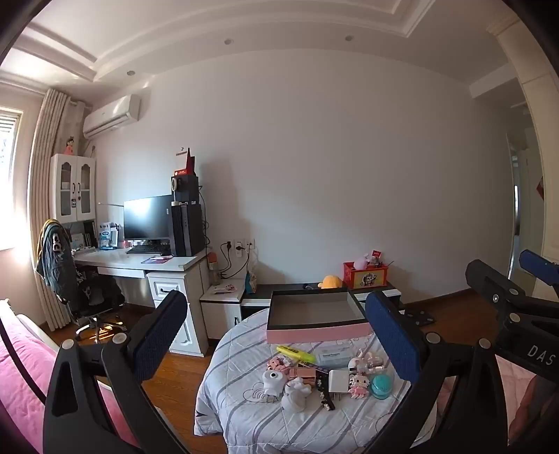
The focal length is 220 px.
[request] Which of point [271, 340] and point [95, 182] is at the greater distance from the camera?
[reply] Point [95, 182] lies farther out.
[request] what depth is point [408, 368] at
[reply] Maybe 0.06 metres.
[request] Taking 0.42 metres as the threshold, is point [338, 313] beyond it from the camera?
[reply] Yes
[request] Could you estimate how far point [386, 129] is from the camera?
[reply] Estimated at 1.62 metres.
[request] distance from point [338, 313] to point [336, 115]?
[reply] They're about 1.64 metres apart.
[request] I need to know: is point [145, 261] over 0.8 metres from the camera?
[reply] Yes
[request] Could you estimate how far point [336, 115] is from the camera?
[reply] Approximately 1.63 metres.
